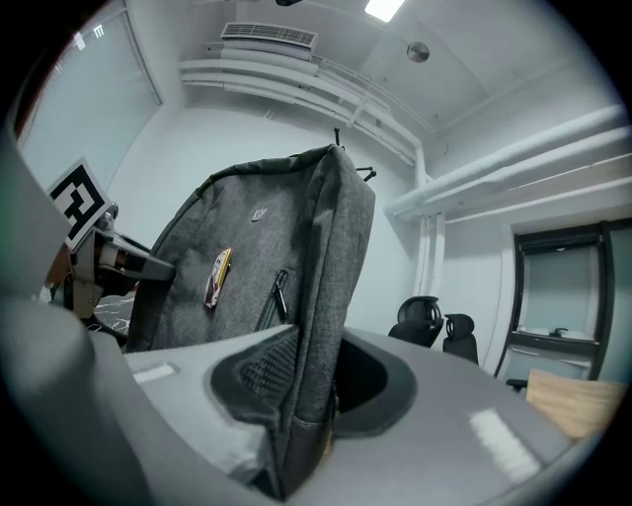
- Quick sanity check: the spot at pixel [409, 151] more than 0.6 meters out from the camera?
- yes
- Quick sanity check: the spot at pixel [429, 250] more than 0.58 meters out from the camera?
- yes
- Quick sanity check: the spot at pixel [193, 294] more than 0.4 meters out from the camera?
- no
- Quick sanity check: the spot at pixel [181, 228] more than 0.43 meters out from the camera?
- no
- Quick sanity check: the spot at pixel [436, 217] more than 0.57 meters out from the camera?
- yes
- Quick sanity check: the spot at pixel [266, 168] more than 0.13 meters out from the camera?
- yes
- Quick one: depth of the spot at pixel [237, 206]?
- 0.19 meters.
